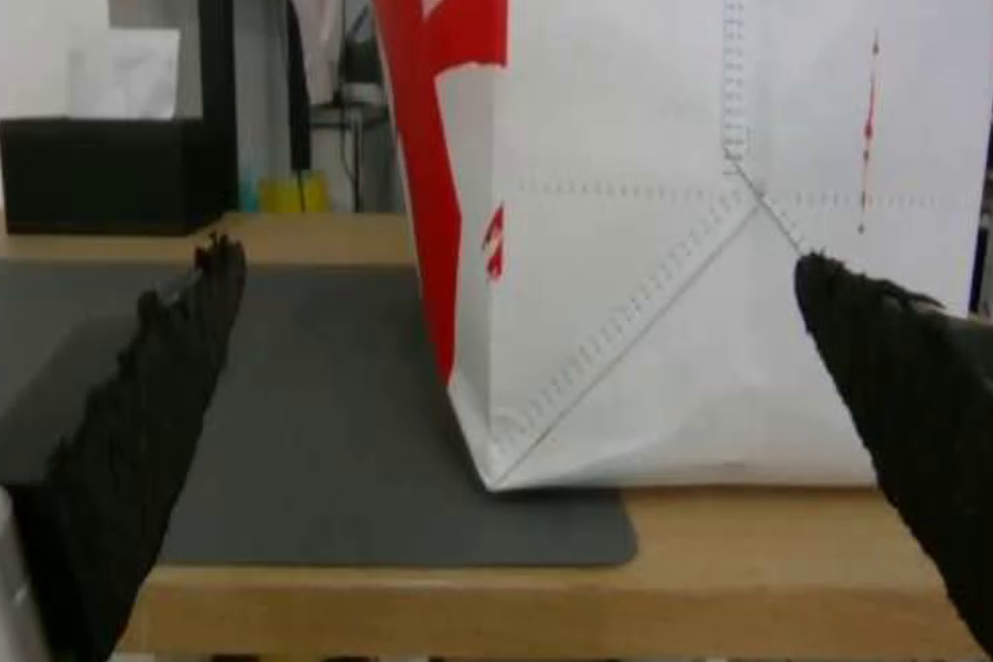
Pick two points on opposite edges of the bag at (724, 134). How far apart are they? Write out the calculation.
Actual size ~ 24.7 cm
Edge pixels: (398, 134), (986, 134)
Size in the image = 986 - 398 = 588 px
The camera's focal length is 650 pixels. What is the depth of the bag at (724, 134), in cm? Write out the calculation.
Distance = focal length * actual size / size in the image = 650 * 24.7 / 588 = 27.3 cm
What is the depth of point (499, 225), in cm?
26.0
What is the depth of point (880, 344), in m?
0.099
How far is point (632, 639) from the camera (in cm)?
24.2
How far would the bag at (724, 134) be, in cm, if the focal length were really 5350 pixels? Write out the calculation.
Distance = focal length * actual size / size in the image = 5350 * 24.7 / 588 = 224.7 cm
